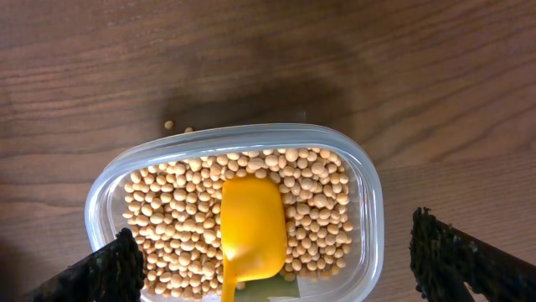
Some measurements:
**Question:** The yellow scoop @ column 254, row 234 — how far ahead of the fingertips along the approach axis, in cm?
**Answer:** approximately 5.0 centimetres

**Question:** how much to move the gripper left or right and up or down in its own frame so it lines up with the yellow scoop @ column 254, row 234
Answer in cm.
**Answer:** left 0.7 centimetres, down 3.8 centimetres

